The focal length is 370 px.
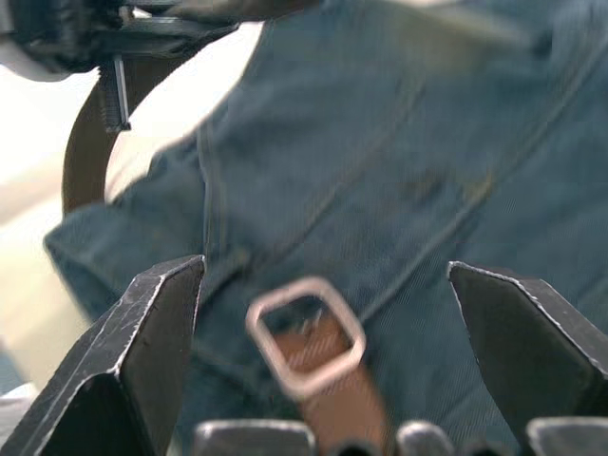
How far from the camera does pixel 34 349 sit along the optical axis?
8.25 inches

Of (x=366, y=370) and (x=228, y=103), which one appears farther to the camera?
(x=228, y=103)

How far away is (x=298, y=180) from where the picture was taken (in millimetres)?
252

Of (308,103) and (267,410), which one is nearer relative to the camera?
(267,410)

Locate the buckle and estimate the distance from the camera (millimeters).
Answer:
(307, 334), 167 millimeters

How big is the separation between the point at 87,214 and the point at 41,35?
124mm

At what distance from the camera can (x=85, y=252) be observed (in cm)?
23.3

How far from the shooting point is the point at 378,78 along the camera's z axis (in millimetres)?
292

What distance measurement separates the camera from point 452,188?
0.220 metres

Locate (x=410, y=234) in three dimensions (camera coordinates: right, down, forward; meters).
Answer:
(0.060, 0.004, 0.209)

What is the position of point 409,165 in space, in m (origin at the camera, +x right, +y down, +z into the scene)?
(0.068, -0.040, 0.238)

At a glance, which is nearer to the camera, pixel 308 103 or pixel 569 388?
pixel 569 388

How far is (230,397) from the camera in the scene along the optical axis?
0.171 m

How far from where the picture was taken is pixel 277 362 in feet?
0.538

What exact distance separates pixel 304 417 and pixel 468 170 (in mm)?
167

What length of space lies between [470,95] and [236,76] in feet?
0.671

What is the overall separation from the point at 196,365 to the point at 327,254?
8.9cm

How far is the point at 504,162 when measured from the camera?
22.2 centimetres
